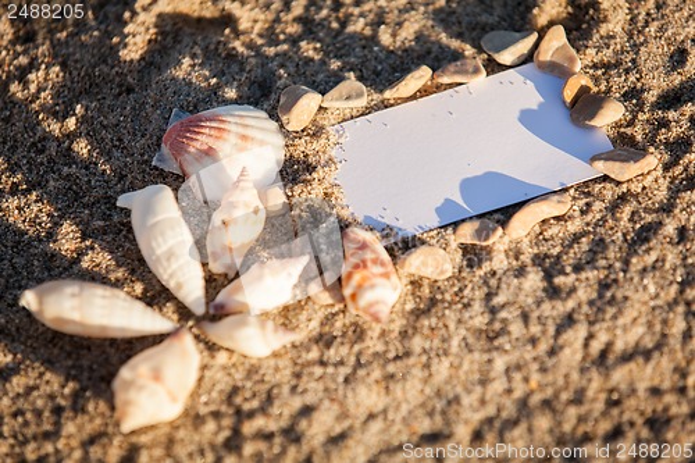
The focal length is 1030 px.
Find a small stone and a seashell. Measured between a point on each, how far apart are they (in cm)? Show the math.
Small stone: pixel (623, 163), depth ~ 33.8 cm
Seashell: pixel (92, 310), depth ~ 30.1 cm
Offset in the image plane ~ 17.2 cm
Depth offset = 33.8 - 30.1 = 3.7 cm
Total distance = sqrt(offset in the image plane**2 + depth offset**2) = sqrt(17.2**2 + 3.7**2) = 17.6 cm
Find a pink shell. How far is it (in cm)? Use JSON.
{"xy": [369, 275], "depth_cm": 31.0}
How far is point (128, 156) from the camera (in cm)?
35.8
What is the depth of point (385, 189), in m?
0.346
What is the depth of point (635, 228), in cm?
33.0
